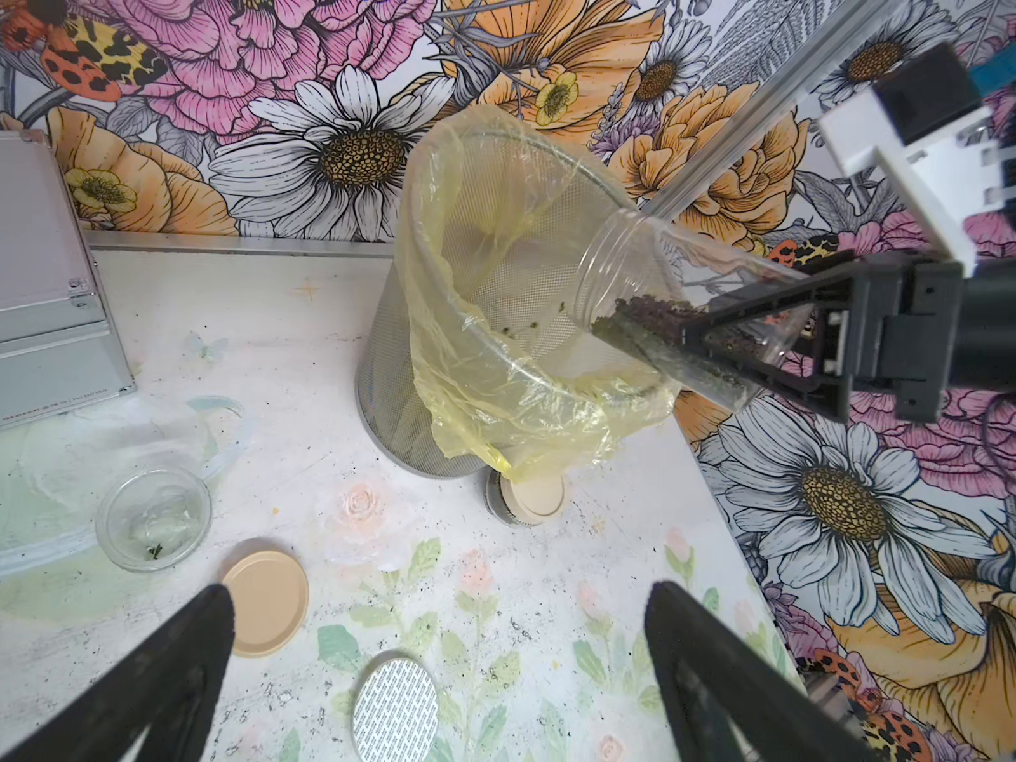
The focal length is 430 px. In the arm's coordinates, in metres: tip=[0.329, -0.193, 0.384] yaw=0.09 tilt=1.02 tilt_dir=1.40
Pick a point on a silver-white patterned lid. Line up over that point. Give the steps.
Silver-white patterned lid: pixel (397, 696)
Where the gripper would land: (295, 618)
Gap right in the image ≈ 0.100 m
Gap up in the image ≈ -0.060 m
Image right, in the arm's axes = (cos(yaw), sin(yaw)) = (cos(0.09), sin(0.09)) = (0.996, 0.090)
Image up, in the arm's axes = (-sin(yaw), cos(yaw)) = (-0.090, 0.996)
Move = gap right × image right + gap up × image up = 0.100 × (0.996, 0.090) + (-0.060) × (-0.090, 0.996) = (0.105, -0.051) m
Target = tip + move = (0.329, -0.193) + (0.105, -0.051) = (0.434, -0.244) m
Distance to move = √(0.105² + (-0.051)²) = 0.117 m
Lined up before the move (within 0.02 m)? 0.117 ≥ 0.02, so no
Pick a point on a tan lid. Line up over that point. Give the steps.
Tan lid: pixel (266, 580)
Where the gripper would land: (295, 618)
Gap right in the image ≈ -0.030 m
Gap up in the image ≈ 0.029 m
Image right, in the arm's axes = (cos(yaw), sin(yaw)) = (cos(0.09), sin(0.09)) = (0.996, 0.090)
Image up, in the arm's axes = (-sin(yaw), cos(yaw)) = (-0.090, 0.996)
Move = gap right × image right + gap up × image up = -0.030 × (0.996, 0.090) + 0.029 × (-0.090, 0.996) = (-0.032, 0.026) m
Target = tip + move = (0.329, -0.193) + (-0.032, 0.026) = (0.297, -0.167) m
Distance to move = √((-0.032)² + 0.026²) = 0.041 m
Lined up before the move (within 0.02 m)? 0.041 ≥ 0.02, so no
